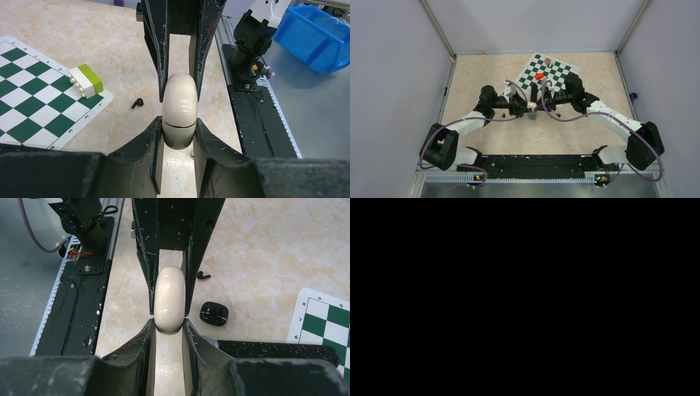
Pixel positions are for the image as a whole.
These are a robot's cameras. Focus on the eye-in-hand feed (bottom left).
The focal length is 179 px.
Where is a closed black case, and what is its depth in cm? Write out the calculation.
Position in the image: (214, 313)
Edges: (200, 309), (227, 318)
Size in the image = sqrt((227 - 200)^2 + (318 - 309)^2) = 28 px
Real size ≈ 5.2 cm
Distance from the camera = focal length * real size / size in the image = 179 * 5.2 / 28 = 33.2 cm
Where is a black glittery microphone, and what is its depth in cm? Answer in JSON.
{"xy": [280, 348], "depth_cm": 28.9}
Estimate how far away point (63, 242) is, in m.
0.485
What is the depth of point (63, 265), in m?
0.450
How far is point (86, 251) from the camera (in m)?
0.453
